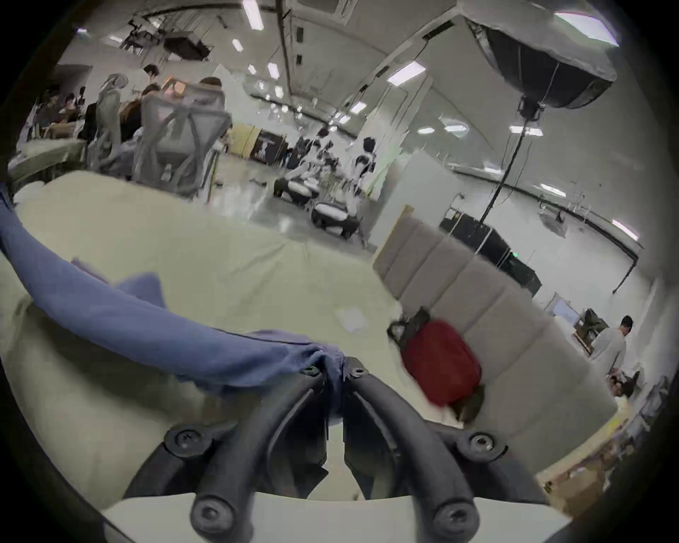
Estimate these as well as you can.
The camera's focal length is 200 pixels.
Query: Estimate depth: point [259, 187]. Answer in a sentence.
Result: That's 344 centimeters.
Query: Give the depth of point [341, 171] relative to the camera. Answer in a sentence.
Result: The camera is 246 centimeters from point [341, 171].
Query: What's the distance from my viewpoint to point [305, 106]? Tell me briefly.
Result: Approximately 546 centimeters.
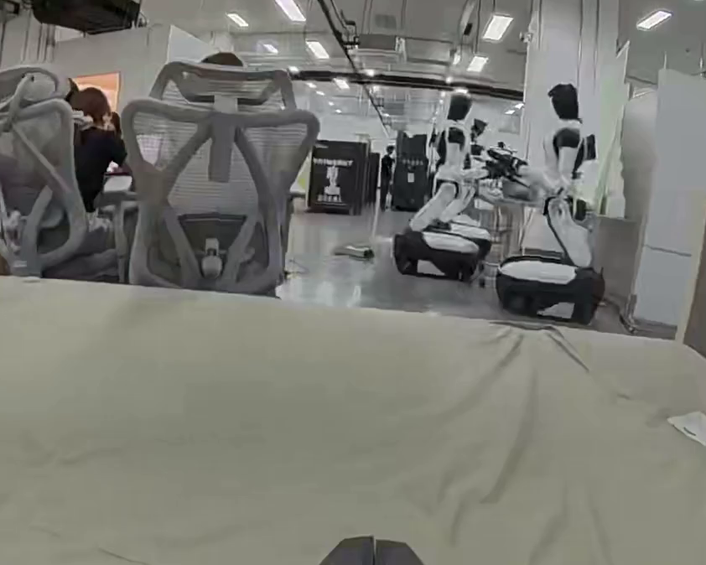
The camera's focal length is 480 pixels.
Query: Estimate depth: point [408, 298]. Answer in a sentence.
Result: That's 318 centimeters.
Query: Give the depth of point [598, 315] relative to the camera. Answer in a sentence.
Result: The camera is 302 centimeters from point [598, 315].
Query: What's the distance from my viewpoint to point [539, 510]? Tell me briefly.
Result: Approximately 41 centimeters.
